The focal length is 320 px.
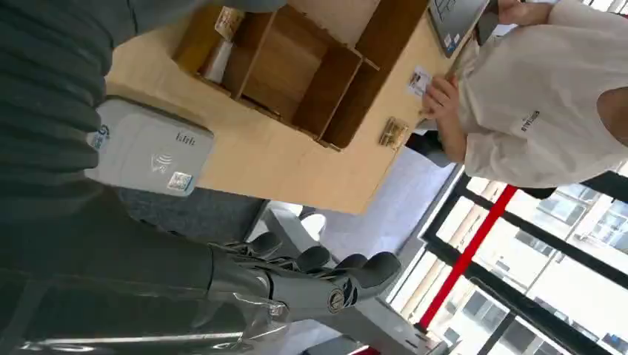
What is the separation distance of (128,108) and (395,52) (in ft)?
0.887

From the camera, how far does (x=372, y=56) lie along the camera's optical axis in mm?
353

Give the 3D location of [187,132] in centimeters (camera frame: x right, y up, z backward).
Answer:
(-13.5, 5.1, -34.1)

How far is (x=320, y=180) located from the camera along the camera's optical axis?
606mm

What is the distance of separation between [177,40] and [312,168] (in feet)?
1.023

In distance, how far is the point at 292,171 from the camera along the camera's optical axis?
54.2cm

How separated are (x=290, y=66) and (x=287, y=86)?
0.86 inches

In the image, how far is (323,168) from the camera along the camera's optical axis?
59.4cm

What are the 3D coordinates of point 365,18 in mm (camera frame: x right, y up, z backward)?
(57, 182, -359)

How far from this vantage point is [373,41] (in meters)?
0.353

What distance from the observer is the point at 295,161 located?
20.93 inches

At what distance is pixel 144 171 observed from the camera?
0.332 metres

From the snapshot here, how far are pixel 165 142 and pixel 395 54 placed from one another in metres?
0.256

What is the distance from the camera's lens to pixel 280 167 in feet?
1.693

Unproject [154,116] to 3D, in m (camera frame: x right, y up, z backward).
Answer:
(-0.159, 0.063, -0.316)

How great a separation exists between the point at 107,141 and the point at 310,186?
13.98 inches

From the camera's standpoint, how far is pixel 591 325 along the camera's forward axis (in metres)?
2.555

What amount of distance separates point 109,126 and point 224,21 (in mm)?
143
